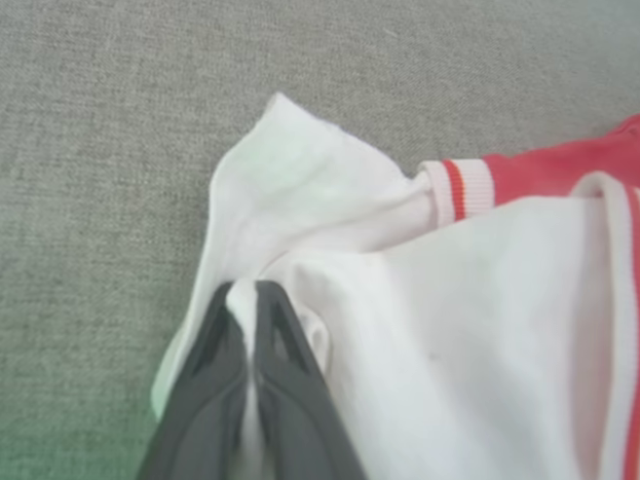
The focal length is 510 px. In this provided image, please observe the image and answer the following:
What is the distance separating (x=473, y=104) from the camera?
164 millimetres

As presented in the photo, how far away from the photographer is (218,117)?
12.8 cm

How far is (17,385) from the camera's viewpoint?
0.084 m

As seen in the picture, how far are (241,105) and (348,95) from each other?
1.33 inches

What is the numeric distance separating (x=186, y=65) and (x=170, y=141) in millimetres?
29

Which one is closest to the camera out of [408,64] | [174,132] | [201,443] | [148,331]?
[201,443]

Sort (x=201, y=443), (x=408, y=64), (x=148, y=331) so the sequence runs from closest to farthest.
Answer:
(x=201, y=443), (x=148, y=331), (x=408, y=64)

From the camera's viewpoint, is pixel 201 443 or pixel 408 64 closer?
pixel 201 443

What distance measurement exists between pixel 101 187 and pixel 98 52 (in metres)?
0.044

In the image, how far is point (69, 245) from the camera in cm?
9.9

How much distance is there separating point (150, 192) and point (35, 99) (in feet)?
0.127

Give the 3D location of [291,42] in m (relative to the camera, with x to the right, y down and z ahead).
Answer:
(-0.009, -0.062, 0.153)

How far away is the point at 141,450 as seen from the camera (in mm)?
87

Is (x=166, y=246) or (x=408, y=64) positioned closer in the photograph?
(x=166, y=246)

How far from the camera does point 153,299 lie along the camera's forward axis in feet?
0.326

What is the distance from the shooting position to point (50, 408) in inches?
3.33

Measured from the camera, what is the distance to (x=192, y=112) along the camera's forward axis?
0.415ft

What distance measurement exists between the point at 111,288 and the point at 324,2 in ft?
0.413

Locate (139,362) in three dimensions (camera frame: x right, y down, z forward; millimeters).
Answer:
(-34, 23, 93)

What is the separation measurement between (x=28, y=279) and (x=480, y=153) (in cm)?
12.4

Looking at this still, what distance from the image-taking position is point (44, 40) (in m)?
0.123

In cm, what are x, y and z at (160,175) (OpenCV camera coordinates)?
(-3.7, -1.5, 11.4)

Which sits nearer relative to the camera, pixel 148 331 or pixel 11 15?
pixel 148 331
